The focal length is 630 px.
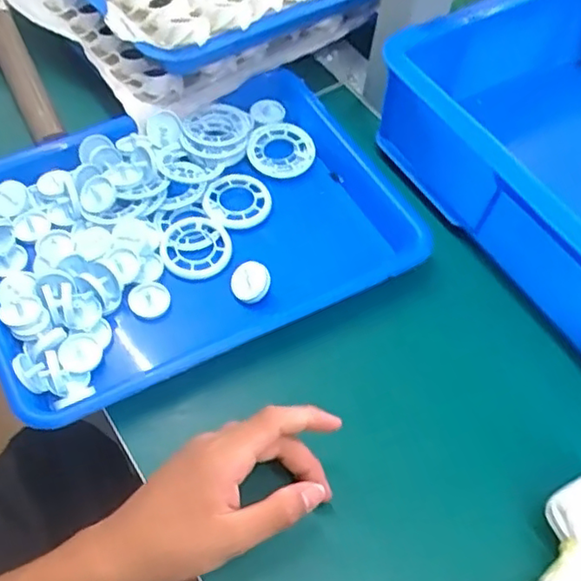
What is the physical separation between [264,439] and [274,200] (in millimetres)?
238

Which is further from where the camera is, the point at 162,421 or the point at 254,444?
the point at 162,421

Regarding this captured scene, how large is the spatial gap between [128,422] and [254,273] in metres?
0.148

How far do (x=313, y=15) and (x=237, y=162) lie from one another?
0.527 feet

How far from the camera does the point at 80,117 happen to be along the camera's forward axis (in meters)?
0.622

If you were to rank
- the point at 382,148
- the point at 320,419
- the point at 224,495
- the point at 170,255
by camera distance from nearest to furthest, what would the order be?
the point at 224,495
the point at 320,419
the point at 170,255
the point at 382,148

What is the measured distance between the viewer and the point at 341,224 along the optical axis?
20.73 inches

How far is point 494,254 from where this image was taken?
518 mm

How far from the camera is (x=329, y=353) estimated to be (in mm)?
487

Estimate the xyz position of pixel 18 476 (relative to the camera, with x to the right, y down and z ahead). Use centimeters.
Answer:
(-29.4, 20.1, 63.4)

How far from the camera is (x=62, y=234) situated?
0.506 metres

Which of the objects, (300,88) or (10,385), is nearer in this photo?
(10,385)

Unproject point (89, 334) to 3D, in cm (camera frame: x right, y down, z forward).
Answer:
(-15.0, 3.4, 45.3)

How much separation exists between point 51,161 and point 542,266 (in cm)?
40.3

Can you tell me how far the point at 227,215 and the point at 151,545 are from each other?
28.2 centimetres

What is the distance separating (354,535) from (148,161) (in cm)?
33.7

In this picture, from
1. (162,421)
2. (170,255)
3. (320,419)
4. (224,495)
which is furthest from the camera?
(170,255)

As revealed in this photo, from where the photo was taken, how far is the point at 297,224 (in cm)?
51.5

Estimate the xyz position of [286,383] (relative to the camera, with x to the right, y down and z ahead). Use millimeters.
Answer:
(-5, 73, 476)

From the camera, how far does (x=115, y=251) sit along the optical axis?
1.590 feet

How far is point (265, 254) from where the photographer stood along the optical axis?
1.650 feet

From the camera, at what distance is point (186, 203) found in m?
0.531

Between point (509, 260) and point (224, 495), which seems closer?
point (224, 495)
